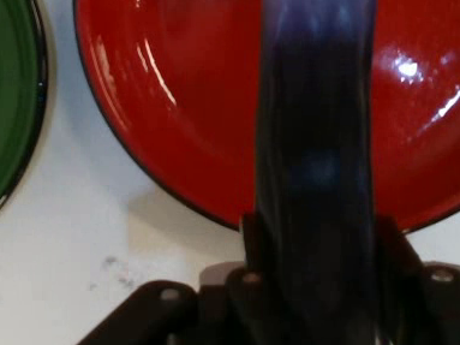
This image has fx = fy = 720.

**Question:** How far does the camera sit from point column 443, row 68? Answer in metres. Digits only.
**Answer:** 0.373

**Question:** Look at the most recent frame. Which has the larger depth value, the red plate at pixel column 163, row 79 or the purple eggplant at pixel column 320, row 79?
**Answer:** red plate

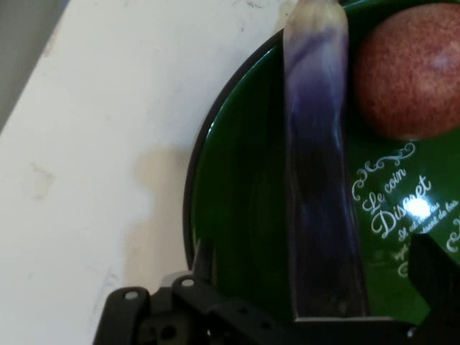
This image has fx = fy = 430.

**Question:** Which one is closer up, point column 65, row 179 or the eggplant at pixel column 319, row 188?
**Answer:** eggplant at pixel column 319, row 188

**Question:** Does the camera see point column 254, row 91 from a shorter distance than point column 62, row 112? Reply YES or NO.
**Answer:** YES.

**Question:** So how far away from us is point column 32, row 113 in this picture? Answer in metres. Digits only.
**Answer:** 0.278

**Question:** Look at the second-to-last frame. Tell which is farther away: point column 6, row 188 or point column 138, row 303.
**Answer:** point column 6, row 188

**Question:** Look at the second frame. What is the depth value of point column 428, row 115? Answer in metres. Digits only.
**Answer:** 0.195

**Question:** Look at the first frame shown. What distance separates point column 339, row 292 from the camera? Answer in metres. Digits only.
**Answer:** 0.159

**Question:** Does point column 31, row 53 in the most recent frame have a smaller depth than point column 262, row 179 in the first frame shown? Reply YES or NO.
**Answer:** NO.

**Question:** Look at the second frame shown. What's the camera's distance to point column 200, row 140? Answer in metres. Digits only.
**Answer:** 0.237

